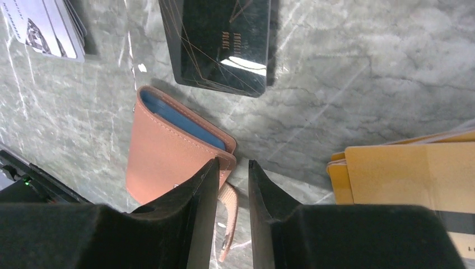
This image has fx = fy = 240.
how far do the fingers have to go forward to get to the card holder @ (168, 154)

Estimated 14 mm.

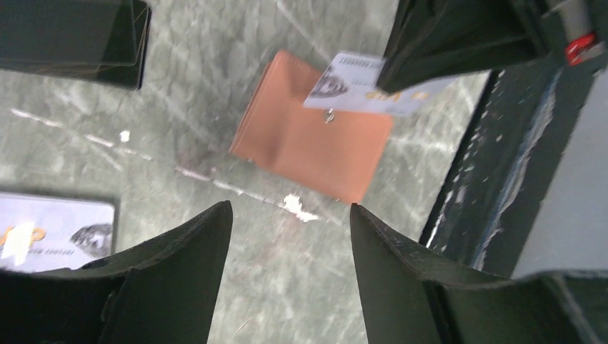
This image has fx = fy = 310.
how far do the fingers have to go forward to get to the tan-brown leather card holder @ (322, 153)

Estimated 75 mm.

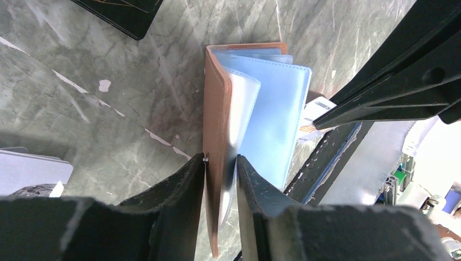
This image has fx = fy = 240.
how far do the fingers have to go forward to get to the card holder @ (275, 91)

Estimated 34 mm.

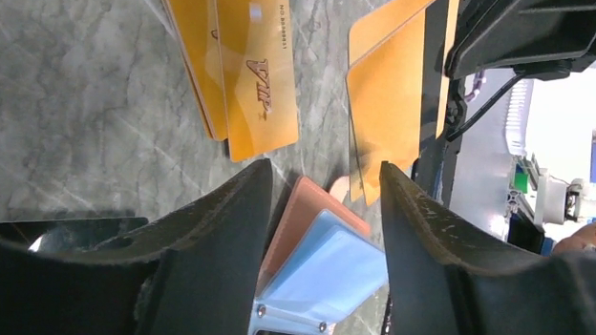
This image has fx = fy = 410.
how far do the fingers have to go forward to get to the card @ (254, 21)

Estimated 96 mm.

